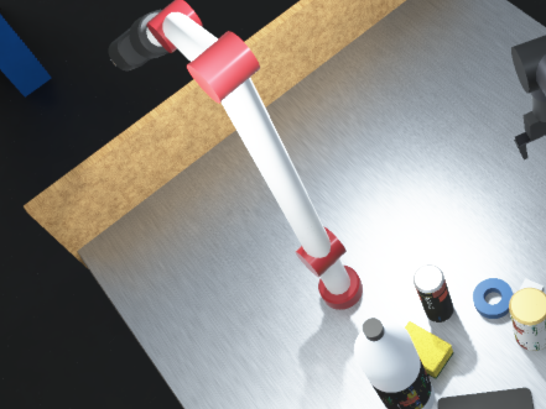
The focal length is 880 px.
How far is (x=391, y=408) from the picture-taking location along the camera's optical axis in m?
1.440

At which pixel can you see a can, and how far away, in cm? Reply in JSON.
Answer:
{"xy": [433, 293], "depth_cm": 145.5}

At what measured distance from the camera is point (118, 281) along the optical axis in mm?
1815

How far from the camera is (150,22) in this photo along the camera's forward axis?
55.09 inches

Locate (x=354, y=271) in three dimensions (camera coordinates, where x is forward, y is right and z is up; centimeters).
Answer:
(162.6, 15.1, -12.3)

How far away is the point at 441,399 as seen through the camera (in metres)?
1.480

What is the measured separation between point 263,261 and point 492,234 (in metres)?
0.445

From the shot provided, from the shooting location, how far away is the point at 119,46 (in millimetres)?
1512

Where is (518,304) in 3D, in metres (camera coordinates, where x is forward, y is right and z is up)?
(1.403, 0.395, -0.162)

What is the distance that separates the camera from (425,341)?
1.510m

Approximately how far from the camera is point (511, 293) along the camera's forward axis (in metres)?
1.525

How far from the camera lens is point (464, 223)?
1.643 meters
